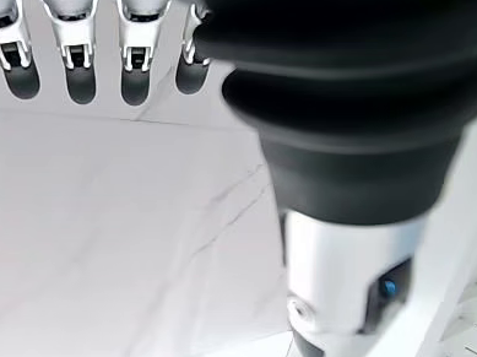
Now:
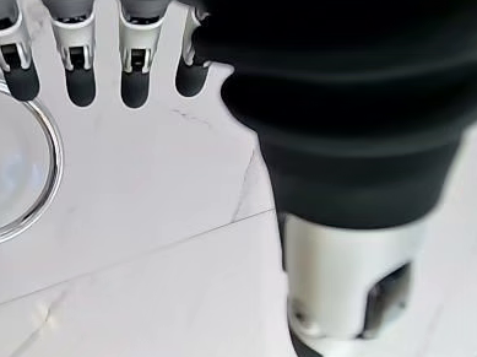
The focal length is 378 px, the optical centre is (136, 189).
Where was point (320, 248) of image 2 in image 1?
on the gripper
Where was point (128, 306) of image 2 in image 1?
[33, 151]
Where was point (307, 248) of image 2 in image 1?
on the gripper
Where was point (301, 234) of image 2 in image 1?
on the gripper
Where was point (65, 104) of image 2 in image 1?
out of view
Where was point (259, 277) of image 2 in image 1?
[152, 177]
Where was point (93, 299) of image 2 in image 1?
[4, 133]
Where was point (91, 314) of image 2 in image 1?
out of view
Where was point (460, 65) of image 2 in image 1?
on the gripper
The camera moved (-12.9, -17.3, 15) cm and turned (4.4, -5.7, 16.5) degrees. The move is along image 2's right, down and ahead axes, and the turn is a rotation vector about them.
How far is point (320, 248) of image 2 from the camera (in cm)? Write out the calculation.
Same point in image 1: it moves with the camera, so can't triangulate
Depth by eye ≈ 6.3 cm
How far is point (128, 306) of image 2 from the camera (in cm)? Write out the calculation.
Same point in image 1: (33, 151)
Lens distortion: small
Corrected for the turn = (33, 151) rotated by (-4.4, 5.7, -16.5) degrees = (70, 205)
Shift in y = 205 − 306 = -101 px
Pixels from centre = 205 − 189 = 16 px
Depth = (focal length × move down − pixels from centre × move ahead) ÷ shift = (378 × (-17.3) − 16 × 15) ÷ (-101) = (-6539.4 − 240) ÷ (-101) = -6779.4 ÷ (-101) = 67.1 cm
